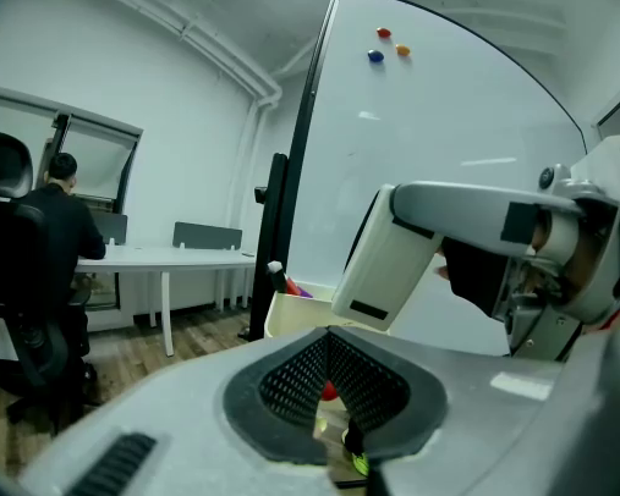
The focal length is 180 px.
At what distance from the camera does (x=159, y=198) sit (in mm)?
1483

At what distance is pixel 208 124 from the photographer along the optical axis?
1688mm

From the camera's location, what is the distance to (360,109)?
0.759 feet

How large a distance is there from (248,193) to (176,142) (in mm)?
1085

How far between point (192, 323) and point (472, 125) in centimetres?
239.3

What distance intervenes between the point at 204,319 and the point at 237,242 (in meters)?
1.010

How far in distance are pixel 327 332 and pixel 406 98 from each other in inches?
13.80

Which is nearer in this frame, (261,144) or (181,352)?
(181,352)

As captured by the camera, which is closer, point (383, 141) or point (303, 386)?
point (303, 386)

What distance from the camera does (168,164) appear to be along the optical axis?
4.813 feet

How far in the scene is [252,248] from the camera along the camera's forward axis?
2.392 meters

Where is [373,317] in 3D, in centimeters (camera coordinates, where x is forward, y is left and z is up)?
(13.7, -5.0, -5.5)

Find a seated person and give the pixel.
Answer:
(54,222)

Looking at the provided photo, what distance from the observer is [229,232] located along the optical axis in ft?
7.111

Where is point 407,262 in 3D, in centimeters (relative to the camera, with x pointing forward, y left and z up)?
(11.5, -6.6, -1.0)

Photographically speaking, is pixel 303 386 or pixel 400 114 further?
pixel 400 114

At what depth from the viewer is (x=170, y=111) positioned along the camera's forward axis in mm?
1295

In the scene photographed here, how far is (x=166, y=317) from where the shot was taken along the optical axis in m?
1.157
